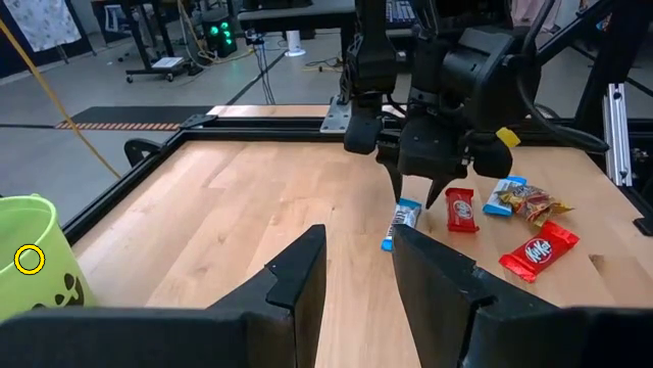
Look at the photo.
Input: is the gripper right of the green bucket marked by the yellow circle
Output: yes
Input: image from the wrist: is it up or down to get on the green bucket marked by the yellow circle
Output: down
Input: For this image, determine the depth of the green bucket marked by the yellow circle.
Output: 26 cm
